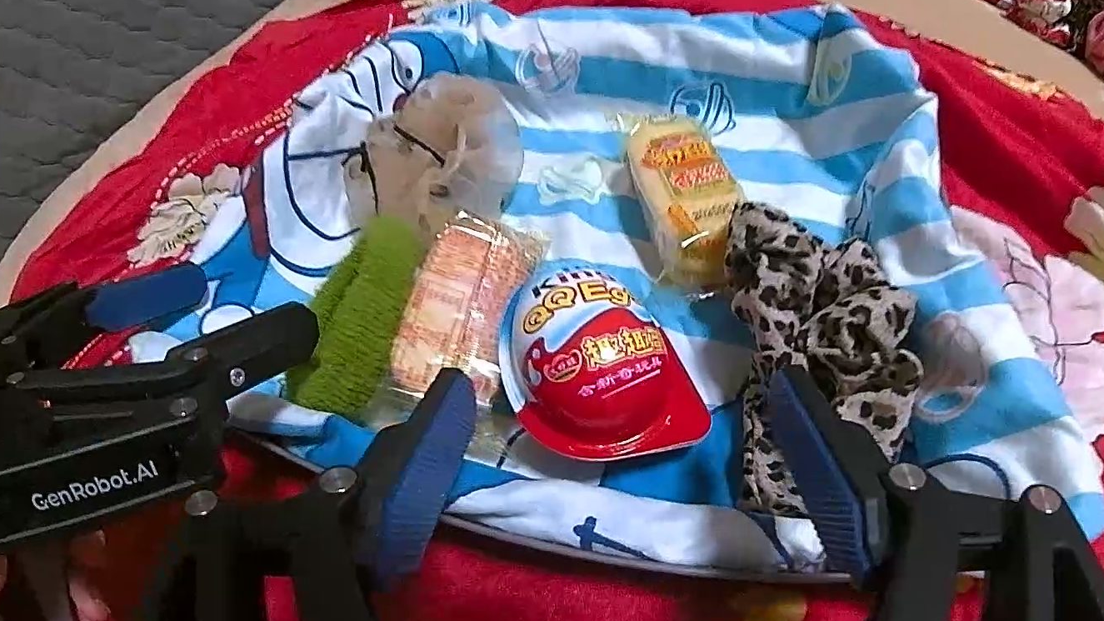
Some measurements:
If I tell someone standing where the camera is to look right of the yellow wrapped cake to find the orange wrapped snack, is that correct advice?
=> no
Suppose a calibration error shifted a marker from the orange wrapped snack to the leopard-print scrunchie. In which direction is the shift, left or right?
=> right
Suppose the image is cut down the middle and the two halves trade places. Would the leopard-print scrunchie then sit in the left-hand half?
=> yes
